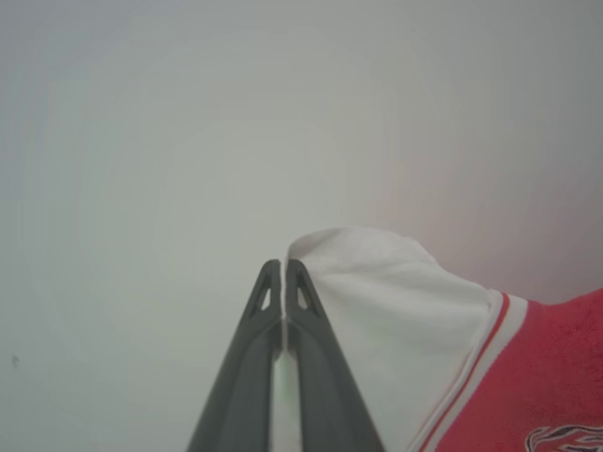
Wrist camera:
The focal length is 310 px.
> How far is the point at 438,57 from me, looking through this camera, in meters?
0.216 meters.
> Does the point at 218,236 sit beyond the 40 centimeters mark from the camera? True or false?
False.
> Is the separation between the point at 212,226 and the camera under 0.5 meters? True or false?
True.
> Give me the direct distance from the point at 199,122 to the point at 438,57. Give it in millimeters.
189 millimeters.
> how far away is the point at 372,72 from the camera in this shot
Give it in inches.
9.1 inches.
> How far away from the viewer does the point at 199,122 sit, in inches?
10.1 inches.
